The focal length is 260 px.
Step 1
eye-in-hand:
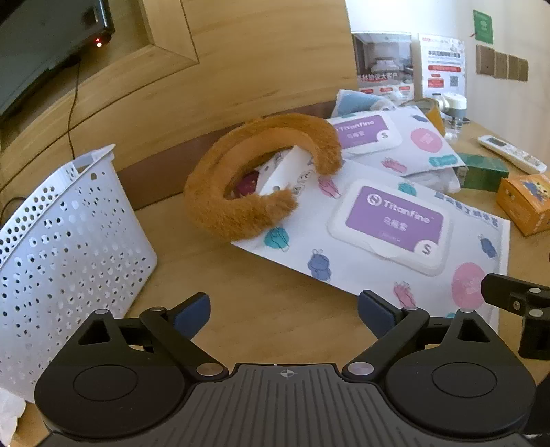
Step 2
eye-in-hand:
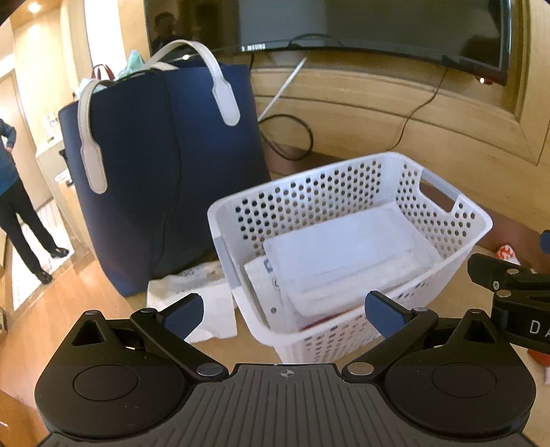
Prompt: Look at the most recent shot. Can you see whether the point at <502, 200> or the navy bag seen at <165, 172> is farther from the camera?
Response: the point at <502, 200>

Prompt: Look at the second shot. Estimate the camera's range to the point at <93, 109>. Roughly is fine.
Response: approximately 166 millimetres

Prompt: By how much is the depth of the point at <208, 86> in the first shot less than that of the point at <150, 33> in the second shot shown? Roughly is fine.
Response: 180 millimetres

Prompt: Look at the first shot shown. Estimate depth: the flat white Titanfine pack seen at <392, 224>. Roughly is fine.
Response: approximately 213 millimetres

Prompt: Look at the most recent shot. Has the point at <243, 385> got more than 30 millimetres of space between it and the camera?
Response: yep

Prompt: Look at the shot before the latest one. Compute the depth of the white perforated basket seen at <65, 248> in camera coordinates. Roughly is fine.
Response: approximately 169 millimetres

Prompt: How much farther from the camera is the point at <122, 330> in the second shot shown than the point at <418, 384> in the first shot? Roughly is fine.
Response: 28 millimetres

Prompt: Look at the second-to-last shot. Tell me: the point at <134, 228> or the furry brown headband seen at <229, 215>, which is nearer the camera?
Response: the furry brown headband seen at <229, 215>

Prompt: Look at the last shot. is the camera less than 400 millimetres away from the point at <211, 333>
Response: yep

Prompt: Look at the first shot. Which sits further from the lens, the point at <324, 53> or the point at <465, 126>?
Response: the point at <465, 126>

